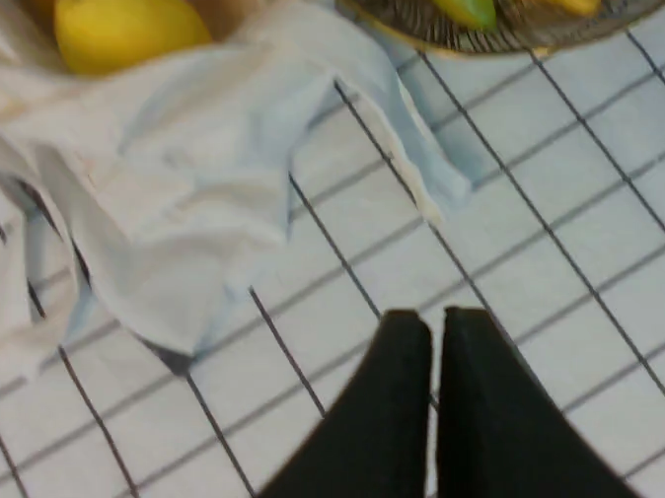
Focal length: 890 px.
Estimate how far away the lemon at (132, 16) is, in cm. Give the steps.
Real size: about 5.8 cm
Endpoints: (56, 40), (183, 0)
Apparent size = sqrt((183 - 56)^2 + (40 - 0)^2) = 133 px
Depth = focal length * real size / apparent size = 890 * 5.8 / 133 = 38.8 cm
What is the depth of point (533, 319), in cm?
43.3
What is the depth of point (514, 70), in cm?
46.8
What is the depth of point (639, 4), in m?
0.439
